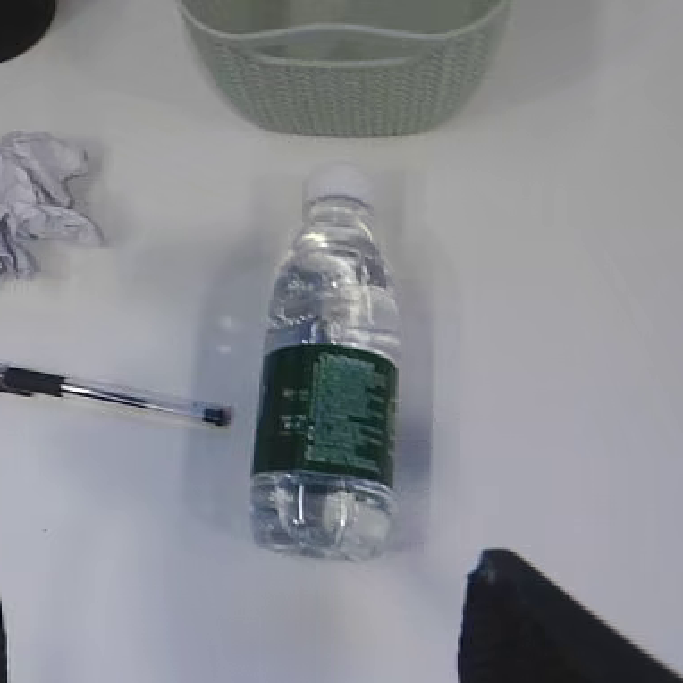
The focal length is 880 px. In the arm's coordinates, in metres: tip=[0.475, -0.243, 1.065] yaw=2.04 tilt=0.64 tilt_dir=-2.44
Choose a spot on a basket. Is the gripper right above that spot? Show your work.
Basket: pixel (308, 67)
Spot straight below the gripper: (322, 568)
Gap right in the image ~ 0.003 m
Gap up in the image ~ 0.215 m
Image right, in the arm's axes = (cos(yaw), sin(yaw)) = (cos(2.04), sin(2.04)) = (-0.452, 0.892)
Image up, in the arm's axes = (-sin(yaw), cos(yaw)) = (-0.892, -0.452)
Move = gap right * image right + gap up * image up = 0.003 * (-0.452, 0.892) + 0.215 * (-0.892, -0.452) = (-0.193, -0.095) m
Target = tip + move = (0.475, -0.243) + (-0.193, -0.095) = (0.282, -0.338) m
Length of the move = sqrt((-0.193)**2 + (-0.095)**2) = 0.215 m
Lined up (within 0.02 m)? 0.215 >= 0.02, so no
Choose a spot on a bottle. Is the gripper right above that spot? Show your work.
Bottle: pixel (324, 501)
Spot straight below the gripper: (322, 568)
Gap right in the image ~ 0.003 m
Gap up in the image ~ 0.026 m
Image right, in the arm's axes = (cos(yaw), sin(yaw)) = (cos(2.04), sin(2.04)) = (-0.452, 0.892)
Image up, in the arm's axes = (-sin(yaw), cos(yaw)) = (-0.892, -0.452)
Move = gap right * image right + gap up * image up = 0.003 * (-0.452, 0.892) + 0.026 * (-0.892, -0.452) = (-0.025, -0.009) m
Target = tip + move = (0.475, -0.243) + (-0.025, -0.009) = (0.450, -0.252) m
Length of the move = sqrt((-0.025)**2 + (-0.009)**2) = 0.027 m
Lined up (within 0.02 m)? 0.027 >= 0.02, so no
